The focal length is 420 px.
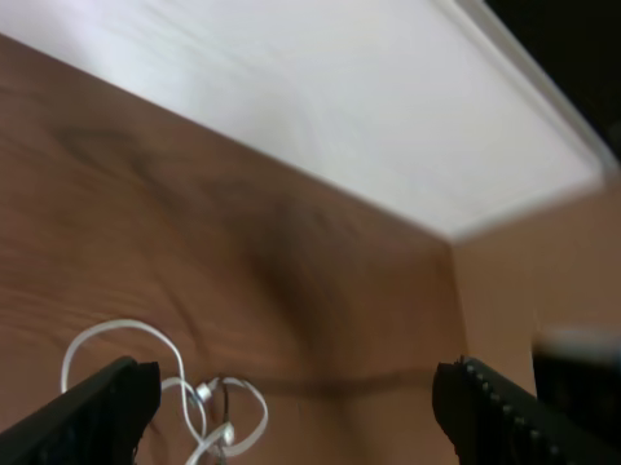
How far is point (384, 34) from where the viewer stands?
0.508 m

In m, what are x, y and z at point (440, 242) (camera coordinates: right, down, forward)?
(0.321, 0.024, 1.053)

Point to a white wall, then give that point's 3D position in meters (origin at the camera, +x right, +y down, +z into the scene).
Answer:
[309, 105], at (-0.002, -0.186, 0.614)

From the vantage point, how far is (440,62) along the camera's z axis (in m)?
0.551

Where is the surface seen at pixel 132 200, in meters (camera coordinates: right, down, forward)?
(-0.227, -0.040, 0.527)

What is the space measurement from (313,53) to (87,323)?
1.362ft

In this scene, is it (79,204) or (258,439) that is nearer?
(79,204)

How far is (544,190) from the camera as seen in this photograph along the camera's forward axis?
0.864m

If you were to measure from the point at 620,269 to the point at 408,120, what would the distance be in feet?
1.651

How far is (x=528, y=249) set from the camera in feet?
3.042

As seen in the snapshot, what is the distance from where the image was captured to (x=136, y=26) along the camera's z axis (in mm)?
482

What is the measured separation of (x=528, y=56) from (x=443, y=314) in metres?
0.559

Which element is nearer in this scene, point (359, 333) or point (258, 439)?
point (258, 439)

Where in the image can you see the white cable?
[211, 395]

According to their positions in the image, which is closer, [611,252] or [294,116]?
[294,116]

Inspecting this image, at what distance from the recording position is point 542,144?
0.721m

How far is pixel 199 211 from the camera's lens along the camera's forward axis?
1.944ft

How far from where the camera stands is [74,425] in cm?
6.7

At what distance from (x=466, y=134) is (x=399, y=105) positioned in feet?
0.476
